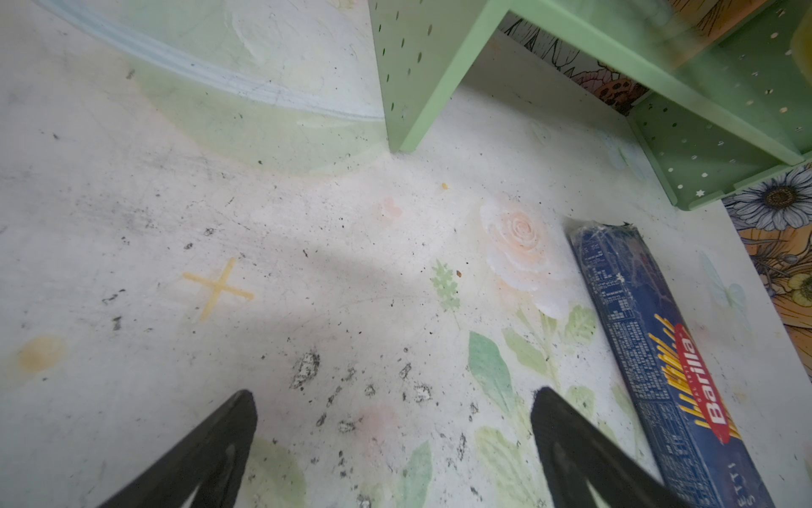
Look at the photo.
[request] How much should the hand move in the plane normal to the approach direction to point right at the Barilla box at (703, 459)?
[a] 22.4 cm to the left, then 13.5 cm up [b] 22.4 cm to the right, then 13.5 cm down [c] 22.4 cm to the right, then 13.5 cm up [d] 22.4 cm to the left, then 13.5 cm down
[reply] b
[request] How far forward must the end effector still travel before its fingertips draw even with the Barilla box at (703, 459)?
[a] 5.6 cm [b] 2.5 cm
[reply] a
